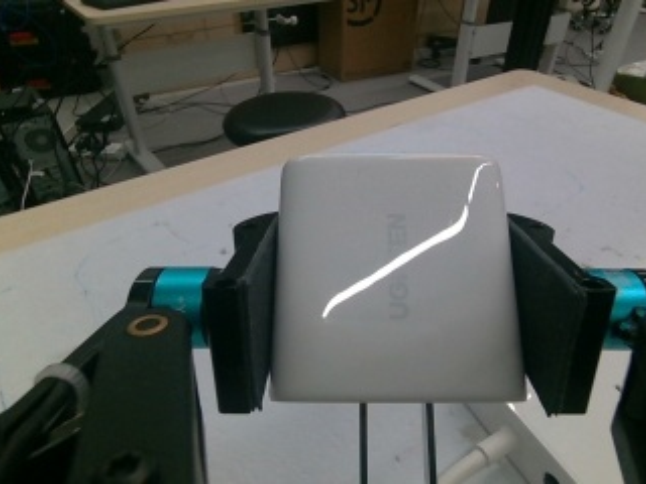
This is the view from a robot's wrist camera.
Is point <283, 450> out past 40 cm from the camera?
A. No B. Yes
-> A
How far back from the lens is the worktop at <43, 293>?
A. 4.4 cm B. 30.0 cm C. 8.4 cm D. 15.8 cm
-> B
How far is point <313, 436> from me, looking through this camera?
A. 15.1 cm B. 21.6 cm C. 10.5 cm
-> B
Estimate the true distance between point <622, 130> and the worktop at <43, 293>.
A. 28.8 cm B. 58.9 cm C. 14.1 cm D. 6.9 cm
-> B
